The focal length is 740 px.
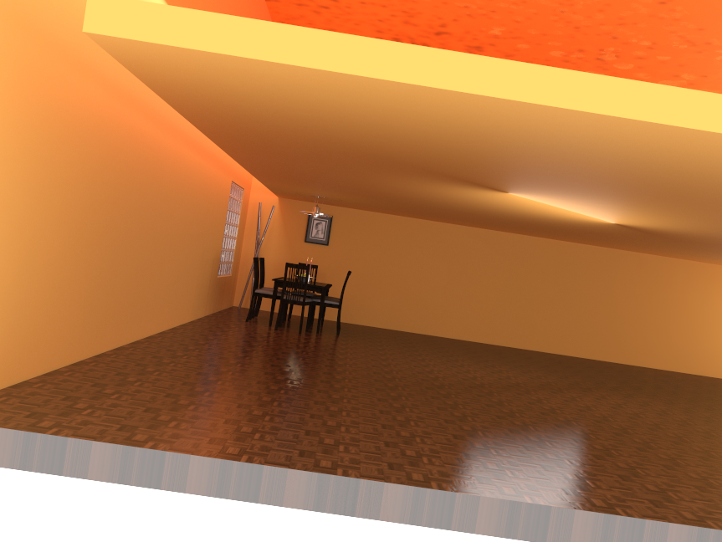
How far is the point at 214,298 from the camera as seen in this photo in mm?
9523

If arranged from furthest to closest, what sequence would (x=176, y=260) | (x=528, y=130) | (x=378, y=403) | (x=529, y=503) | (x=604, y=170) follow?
1. (x=176, y=260)
2. (x=378, y=403)
3. (x=604, y=170)
4. (x=528, y=130)
5. (x=529, y=503)

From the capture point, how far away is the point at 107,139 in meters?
4.85

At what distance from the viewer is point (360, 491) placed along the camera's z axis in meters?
3.20

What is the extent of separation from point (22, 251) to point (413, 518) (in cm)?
239

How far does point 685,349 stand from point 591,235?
3162 mm

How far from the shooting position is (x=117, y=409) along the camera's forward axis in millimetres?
3801

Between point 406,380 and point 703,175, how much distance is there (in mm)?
2945

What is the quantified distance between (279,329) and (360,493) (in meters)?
5.74

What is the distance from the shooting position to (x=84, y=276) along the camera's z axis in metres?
4.81

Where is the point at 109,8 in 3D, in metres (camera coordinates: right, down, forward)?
(-1.07, -1.11, 3.17)

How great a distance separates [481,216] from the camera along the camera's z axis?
9.09 metres

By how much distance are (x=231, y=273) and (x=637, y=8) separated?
6.22 meters

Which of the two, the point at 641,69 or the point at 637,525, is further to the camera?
the point at 641,69

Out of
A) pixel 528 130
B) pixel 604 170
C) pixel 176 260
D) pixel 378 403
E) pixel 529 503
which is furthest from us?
pixel 176 260

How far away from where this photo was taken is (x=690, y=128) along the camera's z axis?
10.5ft

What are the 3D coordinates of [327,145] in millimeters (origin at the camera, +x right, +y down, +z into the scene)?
(-238, -894, 5311)

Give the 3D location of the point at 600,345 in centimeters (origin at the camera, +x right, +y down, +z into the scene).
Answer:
(364, 114, 1122)

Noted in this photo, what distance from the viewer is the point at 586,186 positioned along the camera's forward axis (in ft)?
17.6

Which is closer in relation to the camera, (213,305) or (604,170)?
(604,170)

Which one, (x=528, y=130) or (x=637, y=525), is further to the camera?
(x=528, y=130)

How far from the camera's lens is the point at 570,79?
10.5ft

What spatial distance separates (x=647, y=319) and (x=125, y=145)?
8.65 meters
